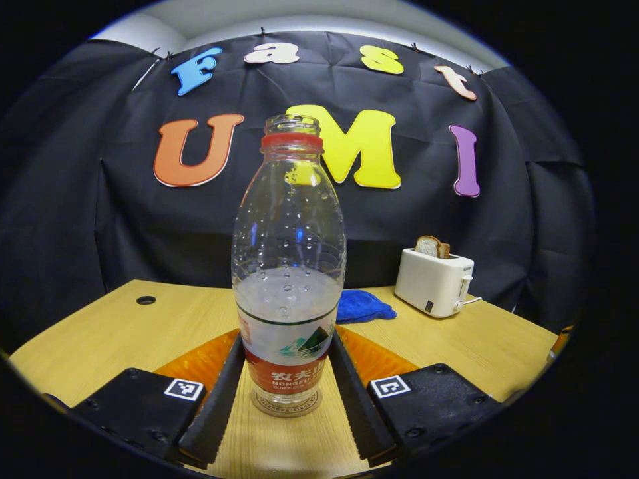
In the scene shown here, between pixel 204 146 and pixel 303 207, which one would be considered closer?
pixel 303 207

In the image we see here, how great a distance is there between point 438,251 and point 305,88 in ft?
2.215

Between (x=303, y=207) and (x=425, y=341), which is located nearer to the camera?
(x=303, y=207)

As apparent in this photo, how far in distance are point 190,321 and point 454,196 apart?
878 mm

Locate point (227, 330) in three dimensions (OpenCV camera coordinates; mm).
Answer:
(-164, 192, 330)

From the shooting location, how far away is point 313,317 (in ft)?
0.296

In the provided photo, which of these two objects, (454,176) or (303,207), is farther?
(454,176)

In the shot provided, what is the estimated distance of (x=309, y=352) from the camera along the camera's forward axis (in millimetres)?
97

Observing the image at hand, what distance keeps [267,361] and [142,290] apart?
547 millimetres

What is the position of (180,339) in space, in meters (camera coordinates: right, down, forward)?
(-0.227, 0.194, 0.264)

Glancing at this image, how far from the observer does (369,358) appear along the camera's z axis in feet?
0.315

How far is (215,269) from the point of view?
1.794 feet

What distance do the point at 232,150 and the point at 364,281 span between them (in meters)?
0.588

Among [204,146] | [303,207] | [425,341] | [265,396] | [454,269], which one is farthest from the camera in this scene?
[204,146]

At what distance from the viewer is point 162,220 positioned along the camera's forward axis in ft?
1.603

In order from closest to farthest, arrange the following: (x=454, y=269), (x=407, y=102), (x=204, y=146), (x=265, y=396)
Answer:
(x=265, y=396), (x=454, y=269), (x=204, y=146), (x=407, y=102)

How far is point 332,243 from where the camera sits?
9.2 cm

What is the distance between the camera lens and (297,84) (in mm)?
524

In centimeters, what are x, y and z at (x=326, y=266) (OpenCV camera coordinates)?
(0.3, 1.3, 9.1)

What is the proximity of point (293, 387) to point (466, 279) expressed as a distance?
0.457m

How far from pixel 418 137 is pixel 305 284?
2.616 ft

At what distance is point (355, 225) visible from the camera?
1.950 feet

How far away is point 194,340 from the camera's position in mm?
274
